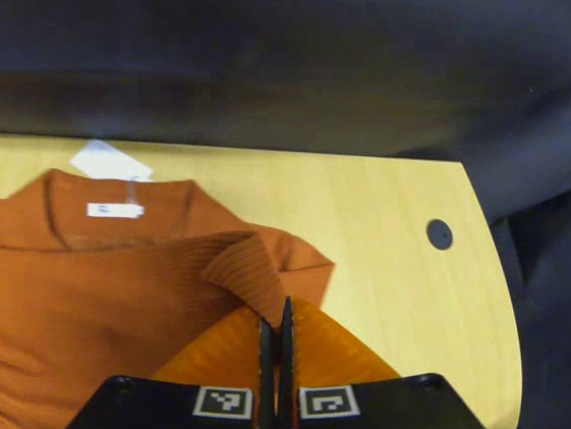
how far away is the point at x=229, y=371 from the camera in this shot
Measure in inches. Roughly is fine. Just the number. 4
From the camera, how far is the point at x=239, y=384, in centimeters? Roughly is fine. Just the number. 9
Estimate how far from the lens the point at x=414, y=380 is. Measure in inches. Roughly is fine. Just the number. 3
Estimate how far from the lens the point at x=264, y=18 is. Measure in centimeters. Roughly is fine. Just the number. 14
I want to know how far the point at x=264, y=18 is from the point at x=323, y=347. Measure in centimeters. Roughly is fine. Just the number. 18
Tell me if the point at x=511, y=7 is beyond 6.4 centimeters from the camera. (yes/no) Yes
